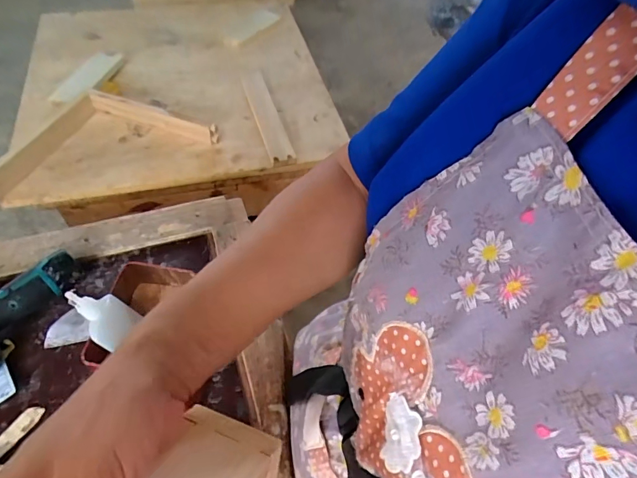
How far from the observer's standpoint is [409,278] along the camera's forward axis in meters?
0.215

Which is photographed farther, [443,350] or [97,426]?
[443,350]

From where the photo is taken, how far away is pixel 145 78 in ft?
2.870

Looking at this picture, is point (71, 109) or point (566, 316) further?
point (71, 109)

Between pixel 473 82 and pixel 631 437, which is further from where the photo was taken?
pixel 473 82

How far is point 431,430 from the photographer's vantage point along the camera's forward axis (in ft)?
0.643

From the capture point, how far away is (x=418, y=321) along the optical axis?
0.690ft

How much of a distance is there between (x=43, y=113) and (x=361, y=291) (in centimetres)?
84.1

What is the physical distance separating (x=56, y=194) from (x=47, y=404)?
0.374m

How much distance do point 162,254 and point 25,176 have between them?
0.322 meters

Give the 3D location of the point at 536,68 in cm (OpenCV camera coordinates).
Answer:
(9.7, -7.6, 18.7)

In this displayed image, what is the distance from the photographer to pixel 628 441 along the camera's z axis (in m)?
0.131

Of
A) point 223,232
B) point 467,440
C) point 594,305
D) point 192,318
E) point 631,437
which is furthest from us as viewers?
point 223,232

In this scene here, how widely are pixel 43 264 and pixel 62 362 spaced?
0.127m

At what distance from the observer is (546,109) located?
18.2cm

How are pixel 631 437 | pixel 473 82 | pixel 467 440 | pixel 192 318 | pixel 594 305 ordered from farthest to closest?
1. pixel 192 318
2. pixel 473 82
3. pixel 467 440
4. pixel 594 305
5. pixel 631 437

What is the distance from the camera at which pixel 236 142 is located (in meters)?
0.782

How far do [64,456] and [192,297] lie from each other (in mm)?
96

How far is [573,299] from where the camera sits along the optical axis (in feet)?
0.520

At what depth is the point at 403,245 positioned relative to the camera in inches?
8.64

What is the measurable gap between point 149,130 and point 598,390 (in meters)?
0.798

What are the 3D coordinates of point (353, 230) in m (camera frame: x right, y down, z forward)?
(0.025, -0.006, 0.303)

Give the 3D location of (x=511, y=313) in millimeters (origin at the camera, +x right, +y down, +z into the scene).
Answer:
(83, 32, 181)
